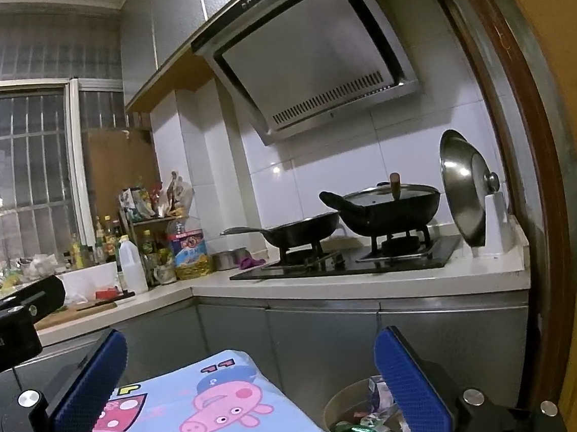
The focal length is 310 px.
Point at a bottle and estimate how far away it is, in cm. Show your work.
Pixel: (186, 241)
Edge pixels: (170, 247), (203, 239)
Span in the image = √((203 − 170)² + (247 − 239)²) = 34 px
True span ≈ 16.3 cm
Distance = focal length × true span ÷ span in the image = 310 × 16.3 ÷ 34 = 148.6 cm
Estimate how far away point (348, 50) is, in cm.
88.1
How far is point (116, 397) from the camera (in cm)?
59.7
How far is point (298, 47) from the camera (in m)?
0.96
